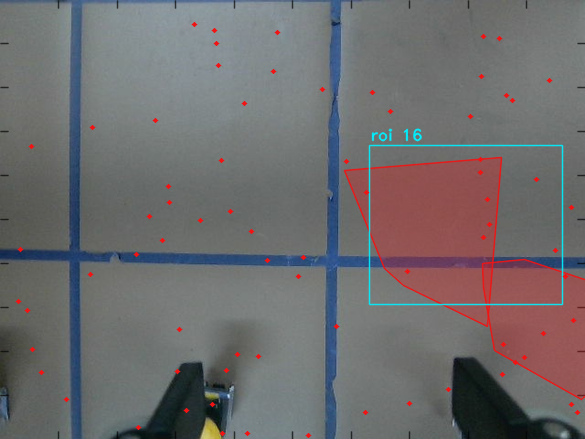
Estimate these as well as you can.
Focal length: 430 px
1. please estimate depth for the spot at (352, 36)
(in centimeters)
about 38.4 cm
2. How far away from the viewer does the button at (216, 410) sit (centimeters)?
about 35.6 cm
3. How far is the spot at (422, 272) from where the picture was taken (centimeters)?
about 38.2 cm
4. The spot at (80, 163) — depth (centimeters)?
about 39.7 cm
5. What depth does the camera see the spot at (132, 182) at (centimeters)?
about 39.5 cm
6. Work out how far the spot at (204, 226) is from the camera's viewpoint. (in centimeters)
about 39.2 cm
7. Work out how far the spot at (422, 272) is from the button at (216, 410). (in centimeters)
about 21.4 cm
